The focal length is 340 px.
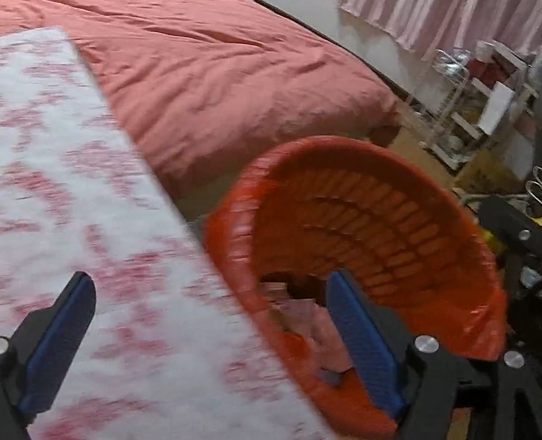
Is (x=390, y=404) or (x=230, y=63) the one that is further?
(x=230, y=63)

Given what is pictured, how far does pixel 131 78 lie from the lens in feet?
2.33

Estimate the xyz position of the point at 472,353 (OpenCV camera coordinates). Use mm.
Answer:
(181, 118, 247)

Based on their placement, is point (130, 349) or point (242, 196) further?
point (242, 196)

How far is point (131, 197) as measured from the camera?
8.17 inches

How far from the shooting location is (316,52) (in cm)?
108.9

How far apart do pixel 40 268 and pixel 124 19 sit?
43.48 inches

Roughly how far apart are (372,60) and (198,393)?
2653 millimetres

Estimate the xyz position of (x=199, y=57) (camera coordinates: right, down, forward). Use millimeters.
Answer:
(-187, -449, 856)

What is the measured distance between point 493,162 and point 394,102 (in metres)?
0.84

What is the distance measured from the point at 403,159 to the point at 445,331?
18.4cm

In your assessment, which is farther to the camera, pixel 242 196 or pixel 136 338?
pixel 242 196

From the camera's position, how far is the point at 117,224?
19.2cm

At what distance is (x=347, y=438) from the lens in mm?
174

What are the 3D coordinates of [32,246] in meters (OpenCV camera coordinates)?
(-0.135, 0.018, 0.162)

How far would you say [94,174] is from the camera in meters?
0.21

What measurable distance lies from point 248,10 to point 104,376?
146.7cm

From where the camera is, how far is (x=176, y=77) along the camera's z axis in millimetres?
749

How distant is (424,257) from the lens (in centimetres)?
37.1

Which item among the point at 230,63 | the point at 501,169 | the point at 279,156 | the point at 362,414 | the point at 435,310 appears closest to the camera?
the point at 362,414

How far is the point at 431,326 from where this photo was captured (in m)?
0.33

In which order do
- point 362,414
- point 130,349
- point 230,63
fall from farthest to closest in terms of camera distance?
point 230,63 → point 362,414 → point 130,349

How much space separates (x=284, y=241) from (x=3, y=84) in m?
0.35
